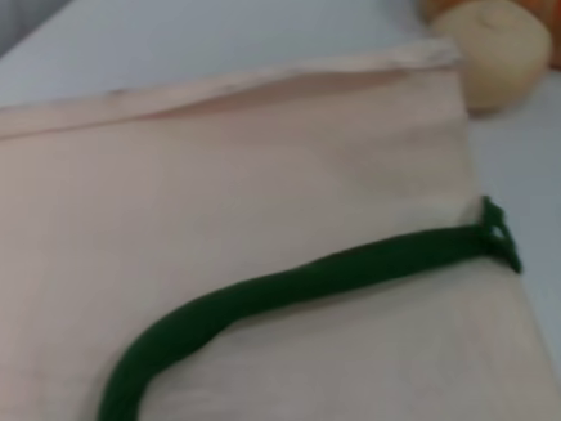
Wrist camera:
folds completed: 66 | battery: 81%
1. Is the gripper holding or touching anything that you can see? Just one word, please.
No
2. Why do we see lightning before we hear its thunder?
Light travels far faster than sound, so the flash reaches us first.
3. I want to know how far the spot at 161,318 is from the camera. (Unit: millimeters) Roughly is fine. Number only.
282
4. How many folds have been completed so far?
66 folds
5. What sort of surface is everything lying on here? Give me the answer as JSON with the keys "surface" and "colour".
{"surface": "plain flat surface", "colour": "pale grey"}
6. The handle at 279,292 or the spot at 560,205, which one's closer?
handle at 279,292
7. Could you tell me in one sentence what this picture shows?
A blurry close-up shows a pale pinkish-beige piece of fabric, possibly a bag, with a dark green strap-like strip curving across it and a rounded cream-coloured object in the top right corner.
